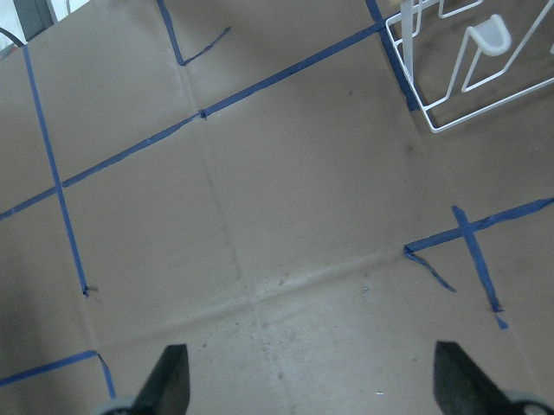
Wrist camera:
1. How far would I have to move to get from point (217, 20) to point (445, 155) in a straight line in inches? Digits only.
12.8
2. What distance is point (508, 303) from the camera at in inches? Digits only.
15.4
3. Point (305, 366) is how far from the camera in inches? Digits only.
17.9
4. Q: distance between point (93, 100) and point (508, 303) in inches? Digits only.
22.6
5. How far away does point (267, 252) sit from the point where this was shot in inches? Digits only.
18.7
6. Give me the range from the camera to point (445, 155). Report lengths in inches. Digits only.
16.4
